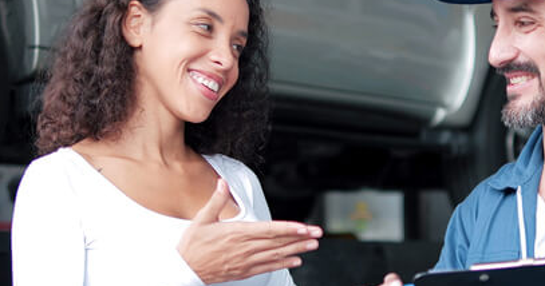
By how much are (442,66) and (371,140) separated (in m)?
0.42

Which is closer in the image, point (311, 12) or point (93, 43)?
point (93, 43)

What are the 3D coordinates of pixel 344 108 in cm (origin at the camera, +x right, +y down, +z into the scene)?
(27, -13, 387)

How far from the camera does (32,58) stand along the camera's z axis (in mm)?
2949

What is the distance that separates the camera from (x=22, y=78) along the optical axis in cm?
298

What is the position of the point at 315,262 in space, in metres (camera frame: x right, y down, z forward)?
(0.12, 0.35, 2.99)

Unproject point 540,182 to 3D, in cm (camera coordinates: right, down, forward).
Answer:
(43, 6, 165)

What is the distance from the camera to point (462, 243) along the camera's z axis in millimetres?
1719

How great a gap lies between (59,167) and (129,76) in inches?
10.6

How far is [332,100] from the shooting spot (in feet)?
12.4

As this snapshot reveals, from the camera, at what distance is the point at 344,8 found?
3.68 metres

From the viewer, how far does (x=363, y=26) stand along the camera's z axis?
376 cm

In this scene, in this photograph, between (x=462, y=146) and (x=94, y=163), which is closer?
(x=94, y=163)

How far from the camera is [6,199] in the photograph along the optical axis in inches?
166

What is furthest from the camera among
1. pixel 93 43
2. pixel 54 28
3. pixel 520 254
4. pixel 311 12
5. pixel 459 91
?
pixel 459 91

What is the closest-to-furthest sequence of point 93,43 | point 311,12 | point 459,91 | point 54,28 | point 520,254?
point 520,254 → point 93,43 → point 54,28 → point 311,12 → point 459,91

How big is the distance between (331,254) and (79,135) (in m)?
1.38

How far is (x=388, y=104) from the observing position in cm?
403

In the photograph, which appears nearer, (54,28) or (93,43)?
(93,43)

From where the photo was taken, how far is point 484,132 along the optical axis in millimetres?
4285

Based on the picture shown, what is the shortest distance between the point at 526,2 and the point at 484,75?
2739 mm

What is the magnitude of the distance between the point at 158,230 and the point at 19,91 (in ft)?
5.03

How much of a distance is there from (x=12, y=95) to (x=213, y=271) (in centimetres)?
173
